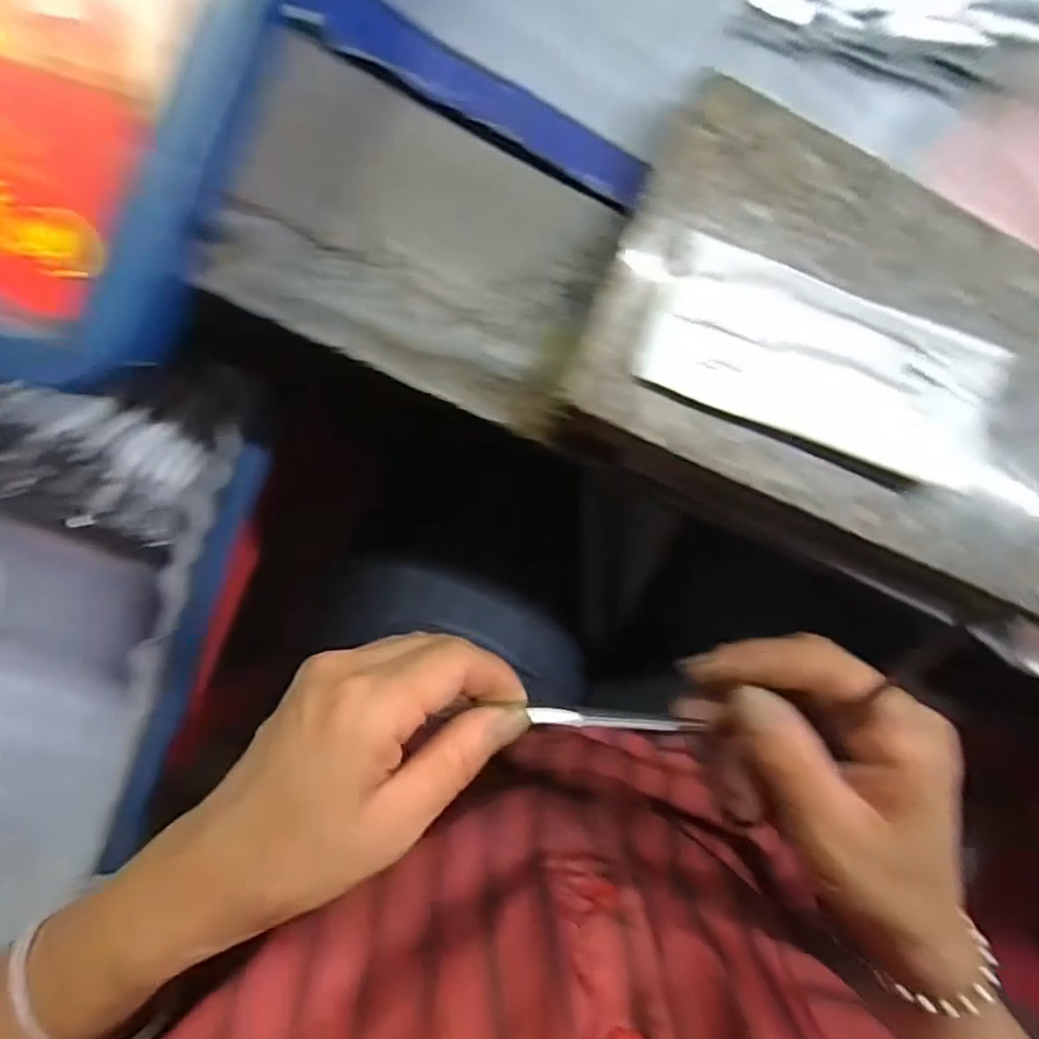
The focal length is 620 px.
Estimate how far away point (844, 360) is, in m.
0.22
